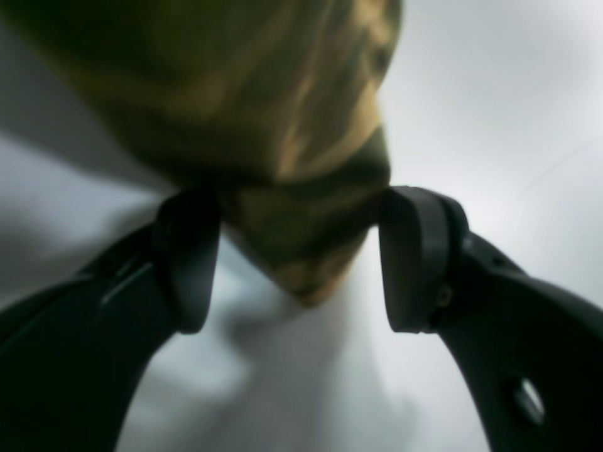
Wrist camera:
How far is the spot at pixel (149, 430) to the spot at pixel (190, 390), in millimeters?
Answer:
16
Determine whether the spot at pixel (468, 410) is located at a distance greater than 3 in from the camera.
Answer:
yes
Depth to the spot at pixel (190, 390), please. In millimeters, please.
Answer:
108
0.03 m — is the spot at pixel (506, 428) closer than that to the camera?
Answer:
no
